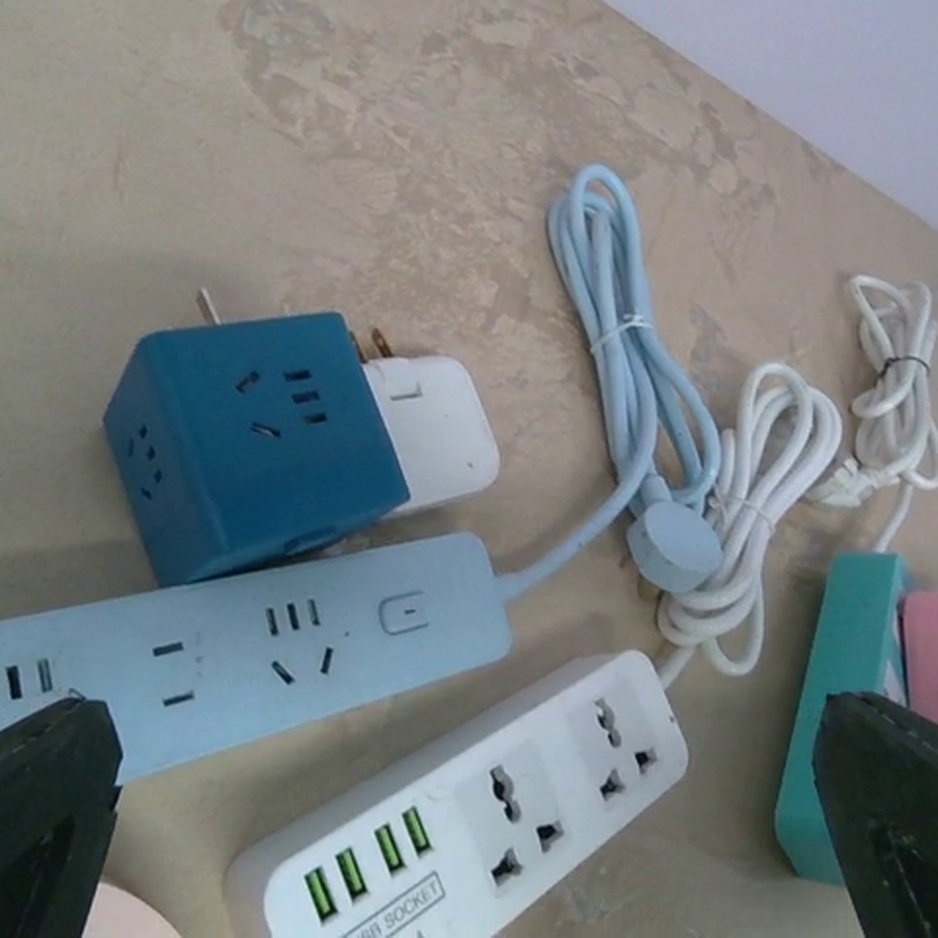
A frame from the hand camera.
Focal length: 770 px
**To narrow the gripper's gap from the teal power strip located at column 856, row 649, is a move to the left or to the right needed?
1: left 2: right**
2

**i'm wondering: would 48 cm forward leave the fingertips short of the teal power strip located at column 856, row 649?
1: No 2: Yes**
1

